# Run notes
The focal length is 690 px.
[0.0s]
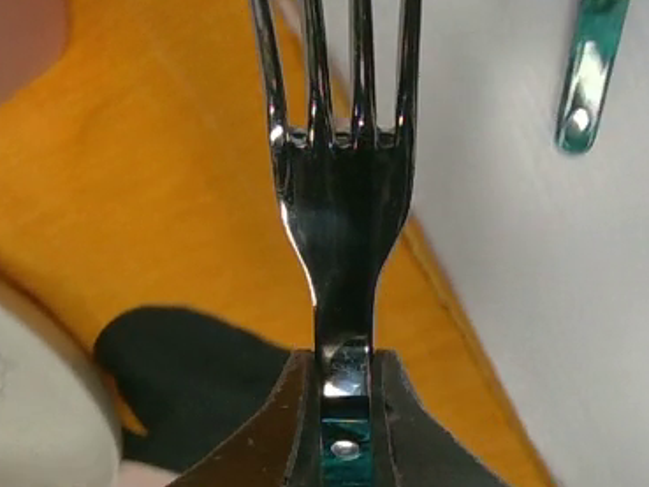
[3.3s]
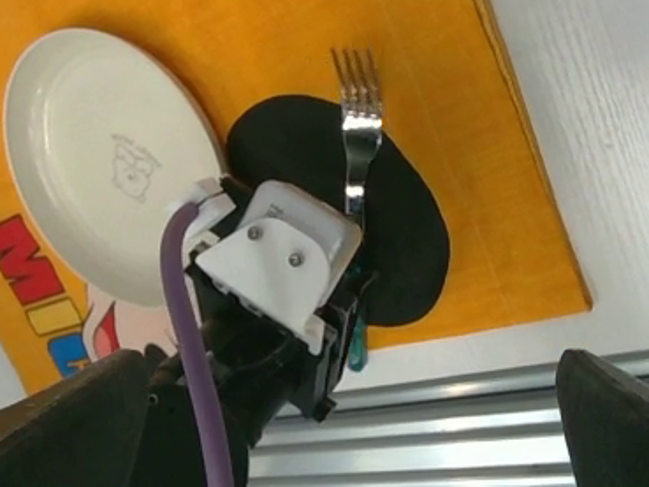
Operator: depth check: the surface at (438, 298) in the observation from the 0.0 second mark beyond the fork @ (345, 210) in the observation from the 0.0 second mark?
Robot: Yes
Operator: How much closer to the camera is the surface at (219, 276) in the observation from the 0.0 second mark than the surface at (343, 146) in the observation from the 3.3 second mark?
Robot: 11.0 cm
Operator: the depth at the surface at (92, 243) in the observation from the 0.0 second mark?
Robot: 30.7 cm
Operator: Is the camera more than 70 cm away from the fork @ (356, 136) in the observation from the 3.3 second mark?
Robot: No
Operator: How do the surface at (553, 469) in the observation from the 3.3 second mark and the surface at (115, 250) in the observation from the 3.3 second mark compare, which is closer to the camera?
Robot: The surface at (553, 469) in the observation from the 3.3 second mark
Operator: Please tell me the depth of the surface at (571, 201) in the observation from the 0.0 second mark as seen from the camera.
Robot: 22.4 cm
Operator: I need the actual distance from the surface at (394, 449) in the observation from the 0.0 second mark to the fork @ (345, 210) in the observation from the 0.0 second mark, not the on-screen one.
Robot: 4.9 cm
